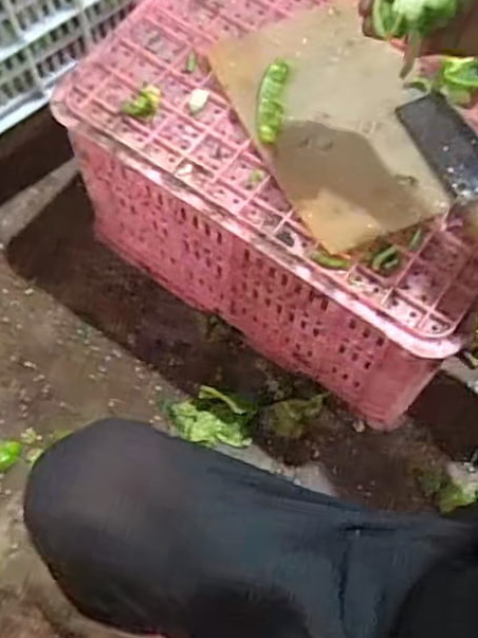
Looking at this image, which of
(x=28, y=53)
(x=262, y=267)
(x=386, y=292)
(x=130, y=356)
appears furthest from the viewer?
(x=130, y=356)

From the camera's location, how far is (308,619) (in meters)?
0.389

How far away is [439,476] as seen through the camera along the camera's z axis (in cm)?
85.4

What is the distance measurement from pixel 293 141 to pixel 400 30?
0.634 ft

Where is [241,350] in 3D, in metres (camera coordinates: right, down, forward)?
(0.004, 0.044, 0.937)

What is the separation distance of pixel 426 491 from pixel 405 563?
47.6cm

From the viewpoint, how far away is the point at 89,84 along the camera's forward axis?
77.1 cm

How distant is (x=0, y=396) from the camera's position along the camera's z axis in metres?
0.907

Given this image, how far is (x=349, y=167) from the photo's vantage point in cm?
70.9

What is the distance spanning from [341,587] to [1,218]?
2.700ft

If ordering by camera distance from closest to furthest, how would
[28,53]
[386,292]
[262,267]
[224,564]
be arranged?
[224,564] < [386,292] < [262,267] < [28,53]

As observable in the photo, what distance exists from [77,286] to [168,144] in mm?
317

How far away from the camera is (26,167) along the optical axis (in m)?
1.014

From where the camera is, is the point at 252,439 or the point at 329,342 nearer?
the point at 329,342

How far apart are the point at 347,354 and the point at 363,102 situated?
0.901ft

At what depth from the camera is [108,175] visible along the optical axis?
0.823 metres

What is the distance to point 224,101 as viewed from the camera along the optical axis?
2.517 feet

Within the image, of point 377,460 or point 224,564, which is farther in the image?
point 377,460

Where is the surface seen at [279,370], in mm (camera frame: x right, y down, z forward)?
(55, 71, 924)

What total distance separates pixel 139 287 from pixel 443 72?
48.3 cm

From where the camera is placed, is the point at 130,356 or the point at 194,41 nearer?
the point at 194,41

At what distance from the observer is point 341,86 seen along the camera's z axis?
76.0 cm

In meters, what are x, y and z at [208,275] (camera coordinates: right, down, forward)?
(-0.037, -0.053, 0.854)
